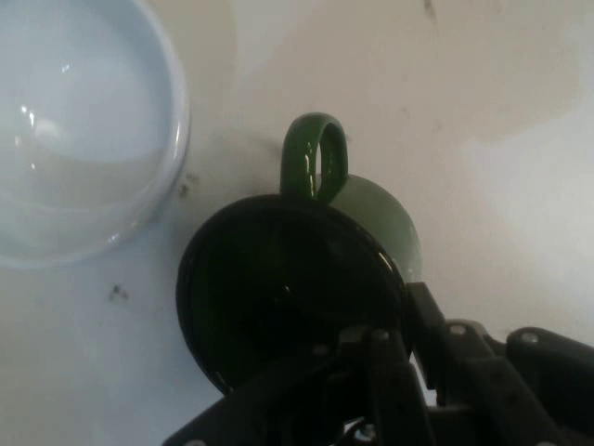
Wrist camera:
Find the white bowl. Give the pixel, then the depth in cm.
<75, 130>, 32.2 centimeters

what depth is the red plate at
not in frame

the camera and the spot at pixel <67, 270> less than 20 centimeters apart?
no

